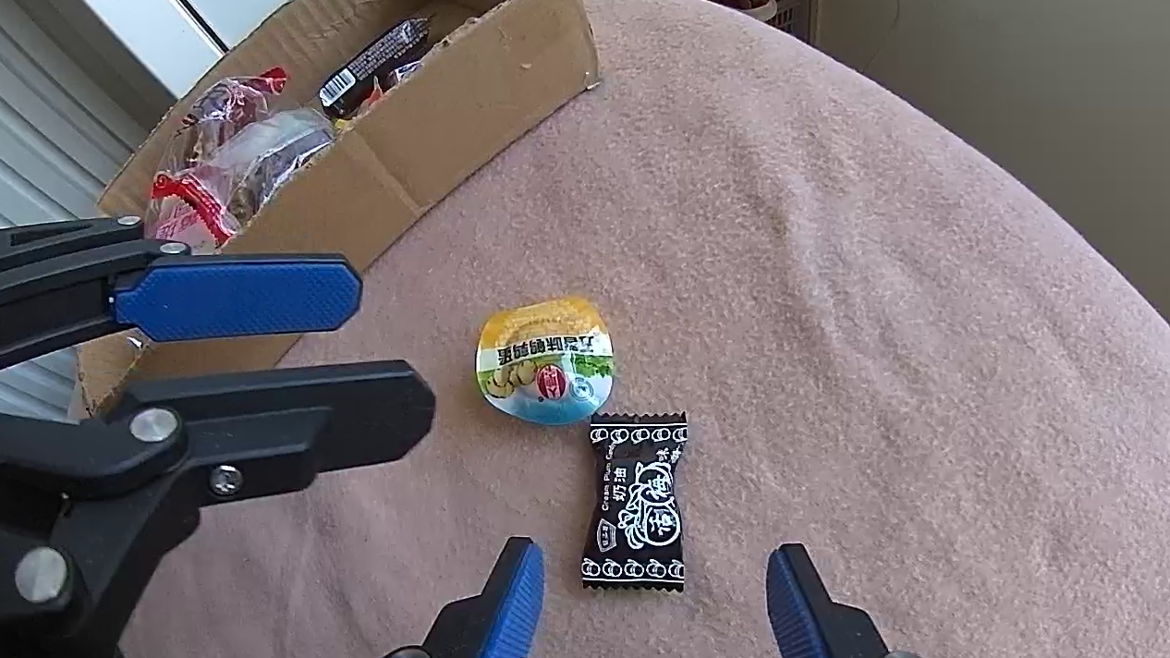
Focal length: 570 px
**Question:** To grasp the yellow jelly cup at pixel [545, 366], what opening width is needed?
(A) 16.3 centimetres
(B) 8.2 centimetres
(C) 4.1 centimetres
**Answer:** C

**Question:** Depth reading at the black candy at pixel [636, 509]?
(A) 32.0 centimetres
(B) 15.4 centimetres
**Answer:** B

**Question:** Can you estimate how far the pink cloth at pixel [922, 290] is from the yellow jelly cup at pixel [545, 366]?
(A) 12.1 centimetres
(B) 20.7 centimetres
**Answer:** A

**Question:** What's the distance from my viewpoint to the pink cloth at pixel [922, 290]?
(A) 9.7 centimetres
(B) 16.7 centimetres
**Answer:** B

